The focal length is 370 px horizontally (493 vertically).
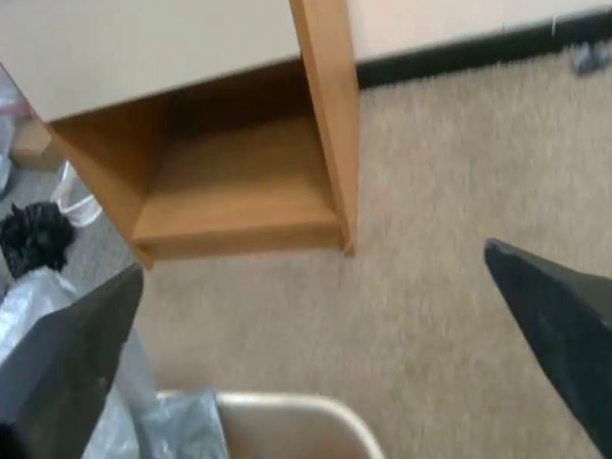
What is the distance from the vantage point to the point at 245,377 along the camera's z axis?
0.555m

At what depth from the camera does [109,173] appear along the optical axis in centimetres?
61.2

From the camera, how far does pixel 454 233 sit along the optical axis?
22.66 inches

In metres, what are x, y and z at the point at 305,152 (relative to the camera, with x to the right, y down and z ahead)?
(-0.001, -0.105, 0.666)

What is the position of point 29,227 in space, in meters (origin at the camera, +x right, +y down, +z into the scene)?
(-0.572, -0.003, 0.726)

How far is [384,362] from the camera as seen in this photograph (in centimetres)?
51.4

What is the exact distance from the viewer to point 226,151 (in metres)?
0.720

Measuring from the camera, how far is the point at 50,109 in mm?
472

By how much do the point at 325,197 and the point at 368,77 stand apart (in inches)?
10.47

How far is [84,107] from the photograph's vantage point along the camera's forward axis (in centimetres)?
46.7

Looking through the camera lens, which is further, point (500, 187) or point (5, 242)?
point (5, 242)

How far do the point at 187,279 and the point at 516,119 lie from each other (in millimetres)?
618

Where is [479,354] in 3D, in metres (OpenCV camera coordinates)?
(0.222, 0.120, 0.487)

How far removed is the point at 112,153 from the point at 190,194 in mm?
145

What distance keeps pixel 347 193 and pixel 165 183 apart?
369 mm

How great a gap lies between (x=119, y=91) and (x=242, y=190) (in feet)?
0.838

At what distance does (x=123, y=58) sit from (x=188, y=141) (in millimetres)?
353

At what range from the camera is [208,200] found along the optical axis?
0.664 metres

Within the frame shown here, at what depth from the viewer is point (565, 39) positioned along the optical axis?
67.0cm

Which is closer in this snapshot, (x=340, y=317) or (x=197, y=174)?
(x=340, y=317)
